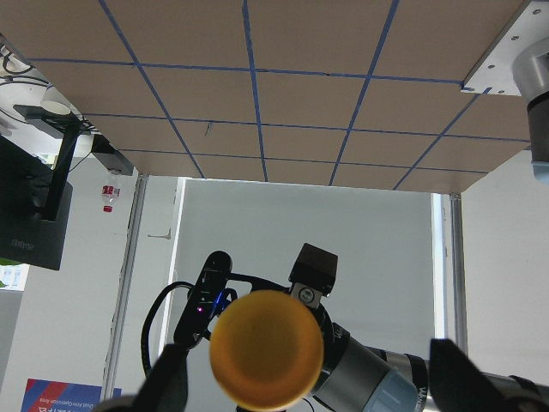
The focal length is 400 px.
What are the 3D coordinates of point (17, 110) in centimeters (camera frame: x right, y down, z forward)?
(-77.9, -28.8, 119.6)

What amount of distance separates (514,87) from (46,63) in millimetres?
971

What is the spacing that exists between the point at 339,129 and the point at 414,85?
25.3cm

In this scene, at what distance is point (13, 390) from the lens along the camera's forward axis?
2380mm

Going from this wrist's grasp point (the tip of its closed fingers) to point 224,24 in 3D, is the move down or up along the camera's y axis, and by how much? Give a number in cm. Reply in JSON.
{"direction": "up", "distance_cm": 37.4}

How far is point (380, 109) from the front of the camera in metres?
0.937

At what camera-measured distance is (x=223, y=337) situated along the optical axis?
7.49 inches

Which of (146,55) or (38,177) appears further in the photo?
(38,177)

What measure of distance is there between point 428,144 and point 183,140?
2.301ft

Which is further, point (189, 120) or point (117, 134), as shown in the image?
point (117, 134)

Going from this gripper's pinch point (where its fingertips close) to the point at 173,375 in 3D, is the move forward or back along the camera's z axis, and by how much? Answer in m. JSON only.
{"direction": "back", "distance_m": 0.032}

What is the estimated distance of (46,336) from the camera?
2.441 meters

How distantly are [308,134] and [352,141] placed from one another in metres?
0.127

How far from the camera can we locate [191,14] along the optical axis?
26.54 inches

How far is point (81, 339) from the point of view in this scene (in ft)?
7.979

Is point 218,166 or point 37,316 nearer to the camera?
point 218,166

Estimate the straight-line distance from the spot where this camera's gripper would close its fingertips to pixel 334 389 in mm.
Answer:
286

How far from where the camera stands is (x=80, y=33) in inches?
29.11

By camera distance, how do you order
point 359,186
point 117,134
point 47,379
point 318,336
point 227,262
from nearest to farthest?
point 318,336 → point 227,262 → point 117,134 → point 359,186 → point 47,379

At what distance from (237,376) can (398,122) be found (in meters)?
0.914

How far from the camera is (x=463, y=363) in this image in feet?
0.404

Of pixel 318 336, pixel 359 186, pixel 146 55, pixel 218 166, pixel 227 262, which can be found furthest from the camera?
pixel 359 186

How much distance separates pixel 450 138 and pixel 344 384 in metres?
0.838

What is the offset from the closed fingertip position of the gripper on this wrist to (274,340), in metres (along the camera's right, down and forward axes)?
(-0.012, 0.006, 0.028)

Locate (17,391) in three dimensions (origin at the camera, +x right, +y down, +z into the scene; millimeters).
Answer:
(-1555, 1117, 2377)

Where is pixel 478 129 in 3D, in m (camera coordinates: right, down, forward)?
(0.506, -0.193, 0.998)

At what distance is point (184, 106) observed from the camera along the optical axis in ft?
3.224
